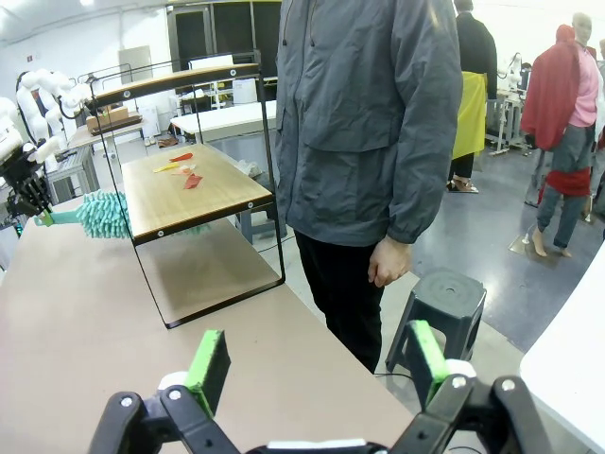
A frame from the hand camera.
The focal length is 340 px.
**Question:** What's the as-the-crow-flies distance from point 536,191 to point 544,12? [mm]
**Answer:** roughly 3465 millimetres

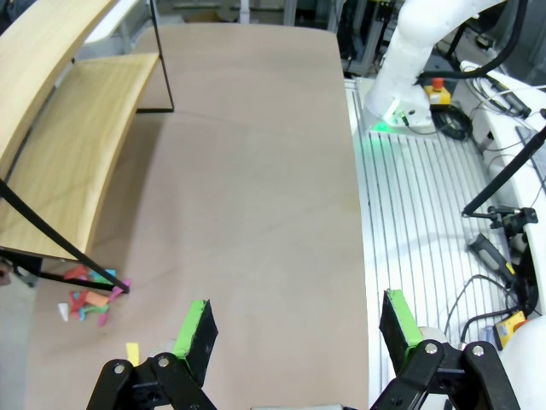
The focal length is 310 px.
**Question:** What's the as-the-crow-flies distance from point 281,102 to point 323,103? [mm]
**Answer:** roughly 100 millimetres

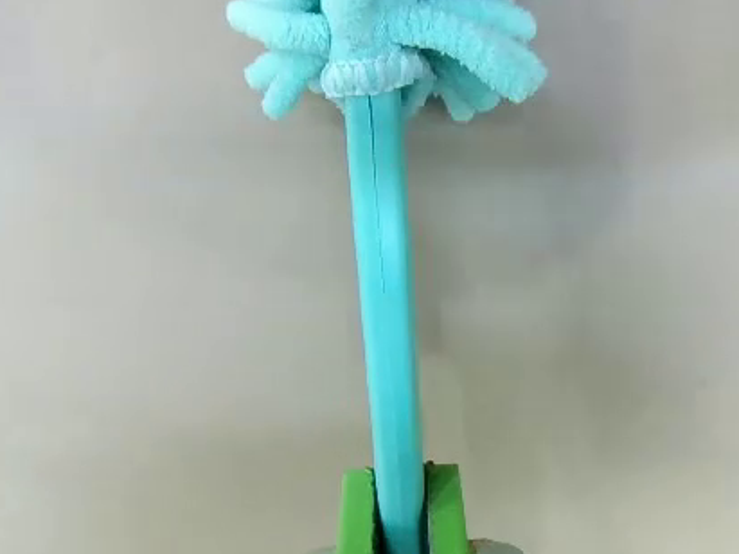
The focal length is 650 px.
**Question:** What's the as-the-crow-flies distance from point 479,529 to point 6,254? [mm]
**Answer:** roughly 195 millimetres

